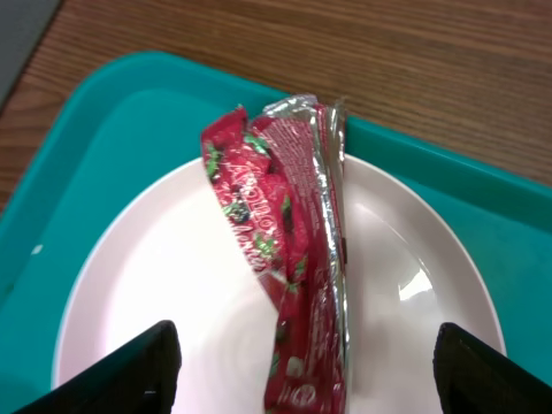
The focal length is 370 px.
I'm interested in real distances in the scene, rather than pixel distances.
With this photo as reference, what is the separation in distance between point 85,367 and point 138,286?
42 mm

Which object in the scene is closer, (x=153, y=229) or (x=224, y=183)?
(x=224, y=183)

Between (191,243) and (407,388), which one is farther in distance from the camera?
(191,243)

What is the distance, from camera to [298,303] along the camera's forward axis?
137mm

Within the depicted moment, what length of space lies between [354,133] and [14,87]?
22.6 cm

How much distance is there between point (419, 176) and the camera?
0.169 meters

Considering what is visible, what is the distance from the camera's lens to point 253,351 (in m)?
0.167

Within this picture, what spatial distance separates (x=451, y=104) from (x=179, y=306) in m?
0.164

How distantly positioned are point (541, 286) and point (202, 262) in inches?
5.91

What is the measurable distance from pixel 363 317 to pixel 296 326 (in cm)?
3.8

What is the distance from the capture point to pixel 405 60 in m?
0.189

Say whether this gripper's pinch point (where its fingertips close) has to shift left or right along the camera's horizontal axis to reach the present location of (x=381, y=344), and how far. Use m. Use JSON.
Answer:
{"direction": "right", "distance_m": 0.037}

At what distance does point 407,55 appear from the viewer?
189 mm

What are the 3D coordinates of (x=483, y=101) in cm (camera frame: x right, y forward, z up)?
(10.1, 17.4, 5.2)

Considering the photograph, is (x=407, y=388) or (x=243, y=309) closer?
(x=407, y=388)

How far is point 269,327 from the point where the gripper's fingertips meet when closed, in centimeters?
7.6

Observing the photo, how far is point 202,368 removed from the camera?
171 millimetres

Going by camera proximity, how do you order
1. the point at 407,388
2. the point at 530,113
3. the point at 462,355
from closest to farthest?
the point at 462,355 < the point at 407,388 < the point at 530,113

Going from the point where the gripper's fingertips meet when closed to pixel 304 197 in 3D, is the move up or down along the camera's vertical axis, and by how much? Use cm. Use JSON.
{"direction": "up", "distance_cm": 3.8}

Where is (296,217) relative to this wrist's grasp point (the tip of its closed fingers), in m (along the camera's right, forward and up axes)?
(0.001, 0.048, 0.030)

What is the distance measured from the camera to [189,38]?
0.227 meters

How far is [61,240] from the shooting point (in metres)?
0.215

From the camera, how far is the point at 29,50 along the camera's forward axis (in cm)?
25.4

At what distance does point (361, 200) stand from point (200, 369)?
106 mm

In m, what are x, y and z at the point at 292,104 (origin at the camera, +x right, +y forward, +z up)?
(0.007, 0.151, 0.042)

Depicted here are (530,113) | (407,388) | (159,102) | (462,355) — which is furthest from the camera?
(159,102)

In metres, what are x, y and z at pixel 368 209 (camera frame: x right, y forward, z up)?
(0.042, 0.165, -0.001)
